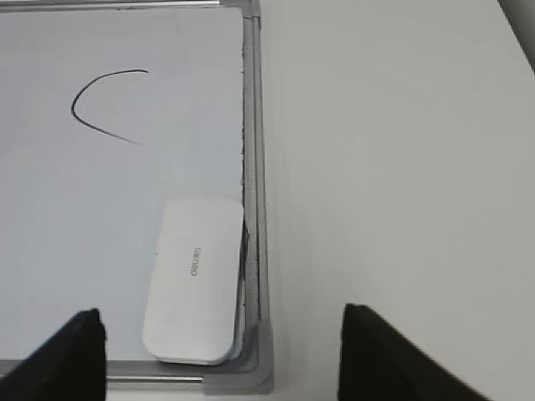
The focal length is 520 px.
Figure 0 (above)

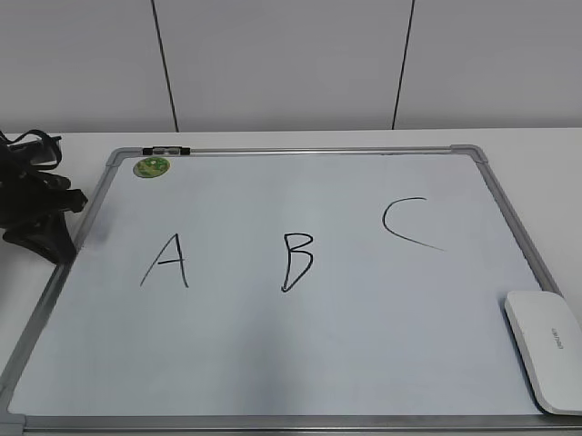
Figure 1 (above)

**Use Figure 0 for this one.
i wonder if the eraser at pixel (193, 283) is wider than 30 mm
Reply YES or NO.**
YES

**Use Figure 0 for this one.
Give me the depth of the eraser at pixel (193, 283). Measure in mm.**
about 346 mm

